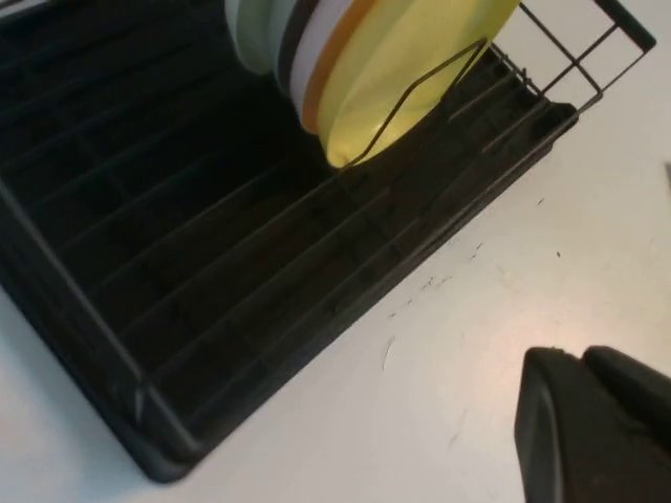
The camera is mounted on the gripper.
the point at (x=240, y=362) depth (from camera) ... 0.37 m
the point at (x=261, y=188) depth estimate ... 0.42 m
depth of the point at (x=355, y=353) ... 0.42 m
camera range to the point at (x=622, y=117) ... 0.58 m
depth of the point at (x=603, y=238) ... 0.51 m
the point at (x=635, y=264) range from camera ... 0.51 m
